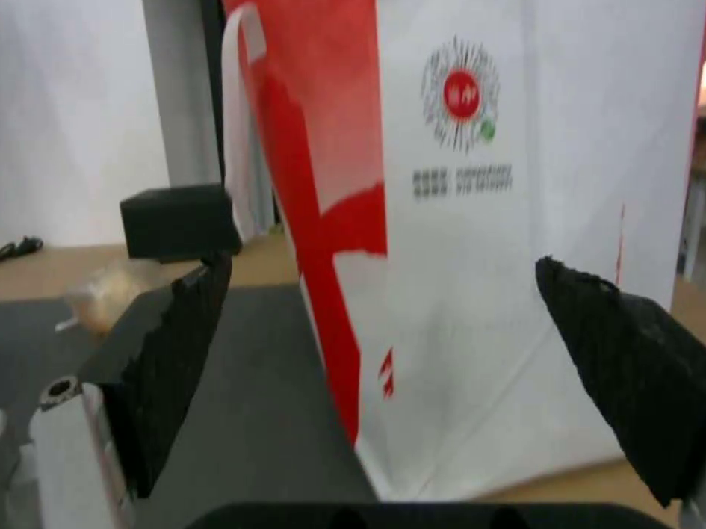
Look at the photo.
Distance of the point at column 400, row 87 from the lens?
Somewhere near 18.7 centimetres.
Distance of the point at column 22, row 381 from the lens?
Somewhere near 39.7 centimetres.
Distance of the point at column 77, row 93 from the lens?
Somewhere near 77.4 centimetres.
